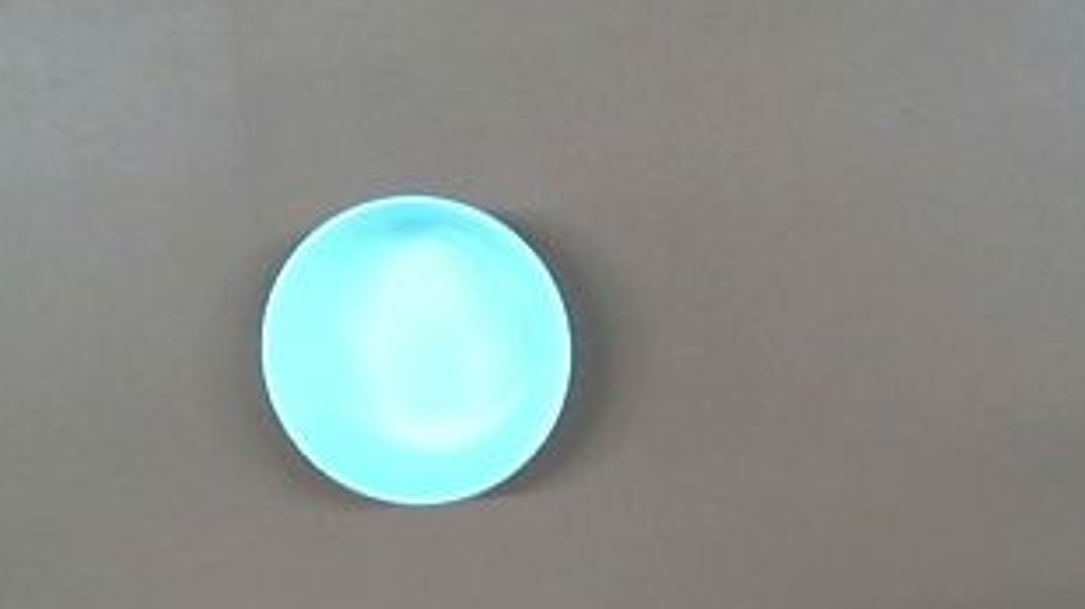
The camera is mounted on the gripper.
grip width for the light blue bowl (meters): 0.12
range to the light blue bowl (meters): 0.56
